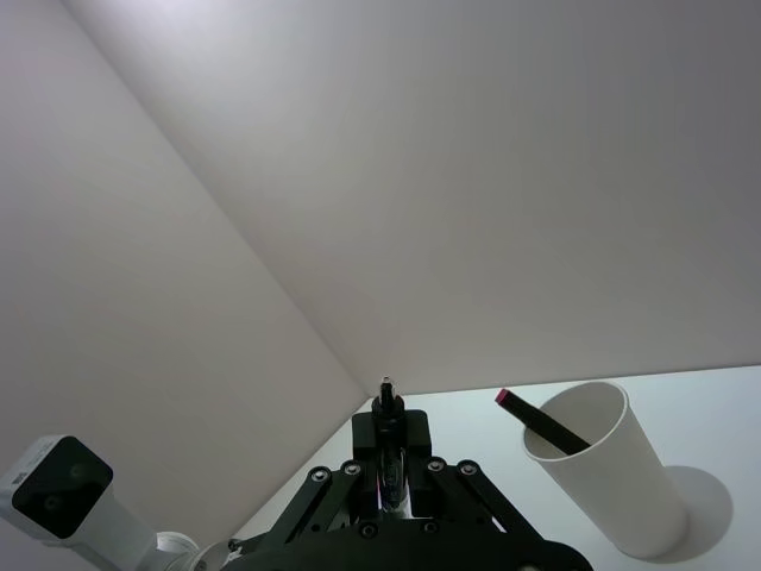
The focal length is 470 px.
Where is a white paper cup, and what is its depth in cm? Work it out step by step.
Location: (616, 481)
Edge pixels: (578, 505), (646, 439)
Size in pixels = √((646 - 578)² + (505 - 439)²) = 95 px
True size ≈ 7.1 cm
Depth = focal length · true size / size in pixels = 470 · 7.1 / 95 = 35.1 cm
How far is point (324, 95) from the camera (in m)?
0.617
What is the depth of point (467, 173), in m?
0.538
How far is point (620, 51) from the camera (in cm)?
36.9
